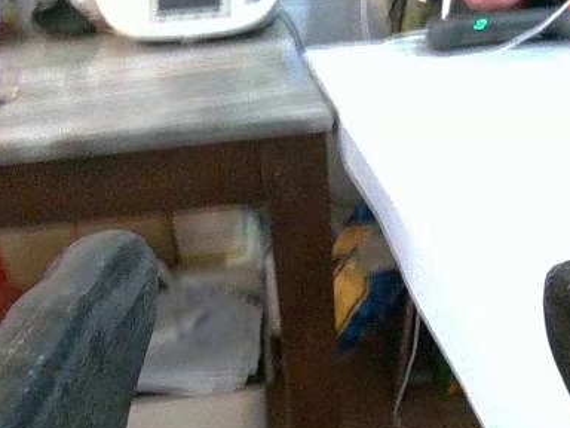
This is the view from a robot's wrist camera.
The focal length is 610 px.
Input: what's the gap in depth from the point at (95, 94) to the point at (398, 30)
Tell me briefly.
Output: The point at (398, 30) is 0.398 meters farther back.
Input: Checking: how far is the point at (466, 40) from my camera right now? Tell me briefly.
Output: It's roughly 0.713 meters from the lens.
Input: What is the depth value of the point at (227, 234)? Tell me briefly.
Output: 1.169 meters, roughly.
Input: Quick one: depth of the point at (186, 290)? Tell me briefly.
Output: Depth: 1.118 meters.
